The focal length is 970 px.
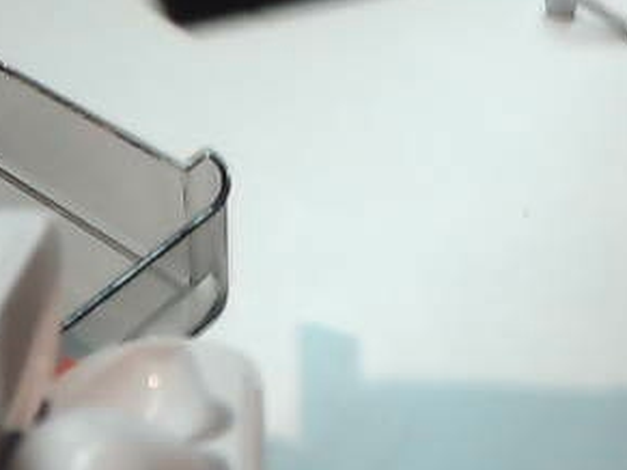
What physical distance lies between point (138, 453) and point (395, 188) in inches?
12.47

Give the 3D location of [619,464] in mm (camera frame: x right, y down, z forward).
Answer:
(90, 67, 290)

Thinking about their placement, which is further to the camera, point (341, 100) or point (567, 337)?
point (341, 100)

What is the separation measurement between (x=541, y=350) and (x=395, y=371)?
4.9cm

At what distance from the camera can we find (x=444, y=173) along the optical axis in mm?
385

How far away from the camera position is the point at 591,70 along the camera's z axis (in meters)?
0.44

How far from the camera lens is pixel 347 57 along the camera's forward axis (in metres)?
0.44

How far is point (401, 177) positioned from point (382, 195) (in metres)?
0.01

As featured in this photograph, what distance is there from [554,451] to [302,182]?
0.14 metres

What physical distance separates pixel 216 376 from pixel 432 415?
0.760ft

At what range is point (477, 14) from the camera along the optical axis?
46.8 centimetres

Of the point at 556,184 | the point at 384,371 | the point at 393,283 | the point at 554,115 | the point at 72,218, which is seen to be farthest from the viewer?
the point at 554,115

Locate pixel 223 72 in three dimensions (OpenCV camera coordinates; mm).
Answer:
(-40, -72, 433)

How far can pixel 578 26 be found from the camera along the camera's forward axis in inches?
18.13

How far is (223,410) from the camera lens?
0.249 feet

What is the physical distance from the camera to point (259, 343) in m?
0.32

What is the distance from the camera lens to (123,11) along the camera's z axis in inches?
18.48

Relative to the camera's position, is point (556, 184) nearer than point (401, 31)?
Yes

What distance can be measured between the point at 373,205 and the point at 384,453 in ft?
0.36

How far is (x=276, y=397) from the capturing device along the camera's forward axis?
1.003 ft

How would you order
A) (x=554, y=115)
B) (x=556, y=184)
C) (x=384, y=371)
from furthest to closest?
(x=554, y=115), (x=556, y=184), (x=384, y=371)

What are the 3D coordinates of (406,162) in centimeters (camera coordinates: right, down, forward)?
(3.7, -2.9, 38.9)

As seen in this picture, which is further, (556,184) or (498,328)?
(556,184)
